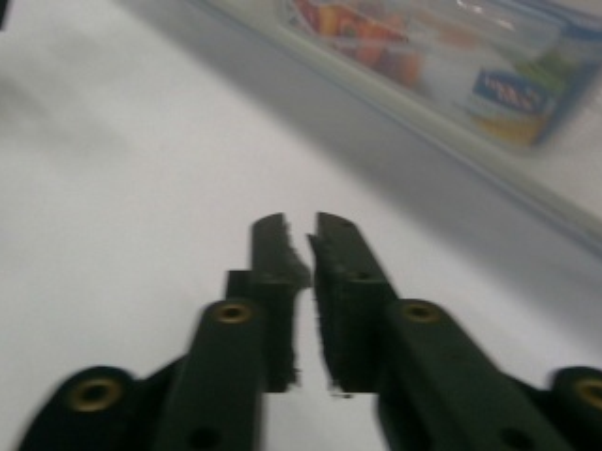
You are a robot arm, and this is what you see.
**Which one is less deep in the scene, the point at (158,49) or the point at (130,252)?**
The point at (130,252).

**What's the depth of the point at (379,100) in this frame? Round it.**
24 centimeters.

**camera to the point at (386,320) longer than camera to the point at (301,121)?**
No.

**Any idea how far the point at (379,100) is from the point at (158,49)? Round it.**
16 centimeters.

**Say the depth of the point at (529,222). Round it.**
20 centimeters.

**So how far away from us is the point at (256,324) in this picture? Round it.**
7 centimeters.

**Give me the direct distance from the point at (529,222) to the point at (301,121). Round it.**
13 centimeters.

